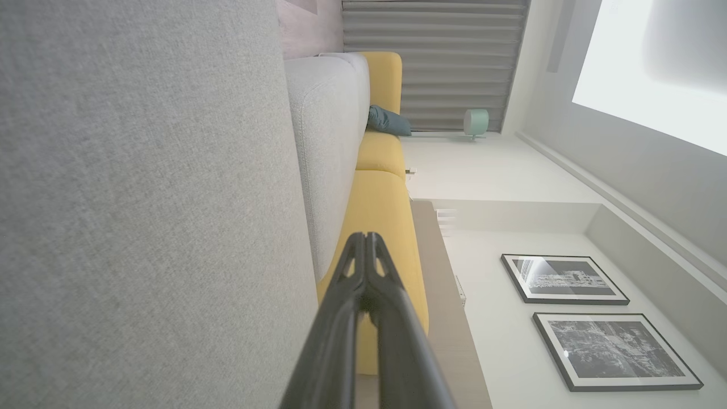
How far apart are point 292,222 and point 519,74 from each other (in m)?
3.72

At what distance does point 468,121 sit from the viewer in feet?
10.38

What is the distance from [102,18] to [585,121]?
3.24m

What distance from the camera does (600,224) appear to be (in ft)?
6.39

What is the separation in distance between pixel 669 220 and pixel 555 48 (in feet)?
7.07

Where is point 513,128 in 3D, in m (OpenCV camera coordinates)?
(1.877, -1.101, 3.409)

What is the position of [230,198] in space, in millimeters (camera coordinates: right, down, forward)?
(-106, -14, 220)

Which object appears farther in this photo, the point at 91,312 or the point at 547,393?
the point at 547,393

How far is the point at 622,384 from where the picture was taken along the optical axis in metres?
1.11

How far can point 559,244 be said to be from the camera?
1998mm

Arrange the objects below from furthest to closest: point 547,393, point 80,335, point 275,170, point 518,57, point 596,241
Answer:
point 518,57 → point 596,241 → point 547,393 → point 275,170 → point 80,335

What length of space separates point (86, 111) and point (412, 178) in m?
2.29

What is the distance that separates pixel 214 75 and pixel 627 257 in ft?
7.83

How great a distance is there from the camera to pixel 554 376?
1.18 m

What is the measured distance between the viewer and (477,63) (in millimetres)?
3122

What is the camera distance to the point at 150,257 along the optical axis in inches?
5.80

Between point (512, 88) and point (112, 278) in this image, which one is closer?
point (112, 278)

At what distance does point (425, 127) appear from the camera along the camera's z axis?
11.576 ft

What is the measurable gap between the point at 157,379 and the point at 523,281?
1.87 m

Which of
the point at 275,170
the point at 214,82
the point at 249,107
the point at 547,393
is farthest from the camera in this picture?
the point at 547,393

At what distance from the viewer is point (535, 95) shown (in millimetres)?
3207

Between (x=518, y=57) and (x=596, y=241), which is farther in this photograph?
(x=518, y=57)

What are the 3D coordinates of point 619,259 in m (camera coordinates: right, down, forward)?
(1.702, 0.290, 1.763)
